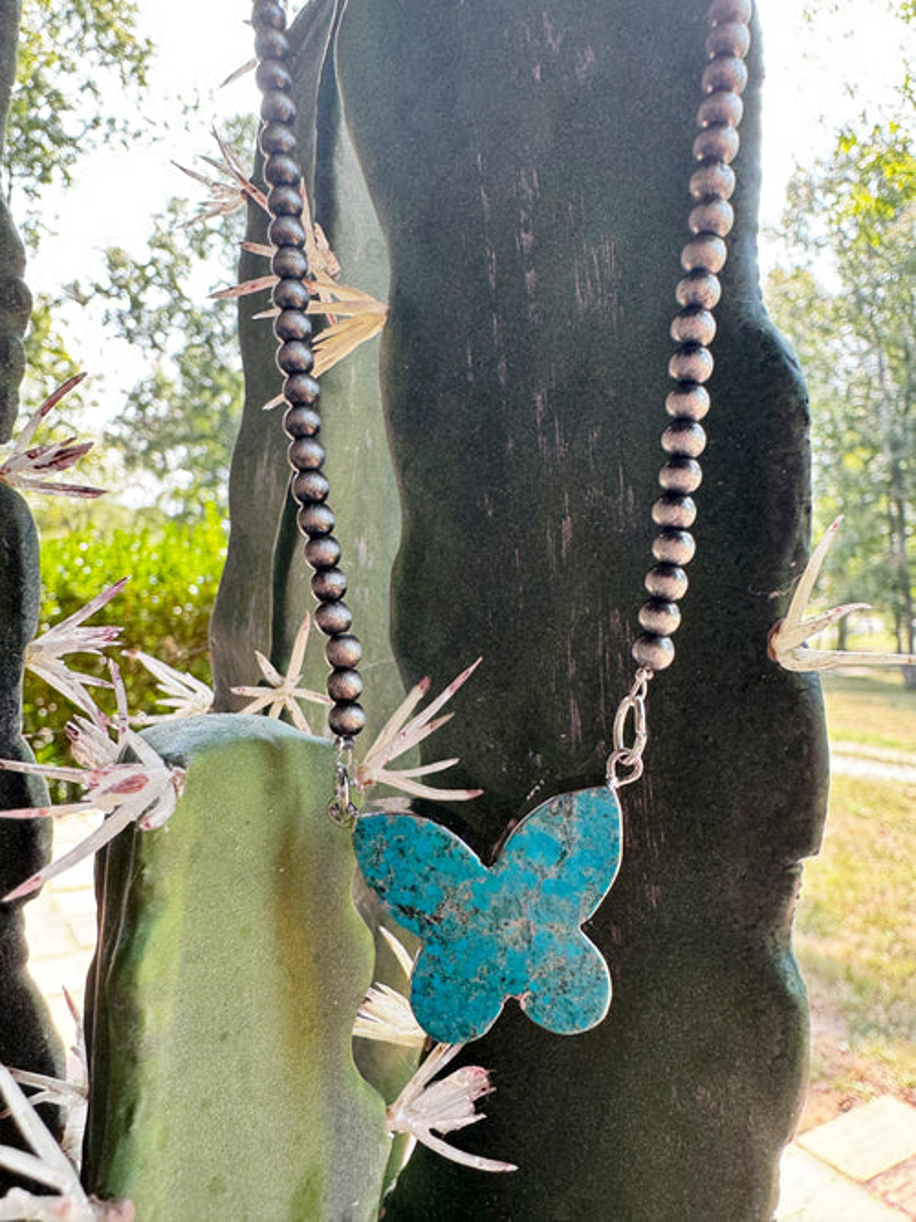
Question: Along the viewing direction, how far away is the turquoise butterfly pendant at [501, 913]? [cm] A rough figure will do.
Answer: about 22 centimetres

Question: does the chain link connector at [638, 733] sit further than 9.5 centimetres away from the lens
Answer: yes

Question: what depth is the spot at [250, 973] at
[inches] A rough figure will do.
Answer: about 8 inches

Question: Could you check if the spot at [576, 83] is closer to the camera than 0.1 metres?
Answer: no

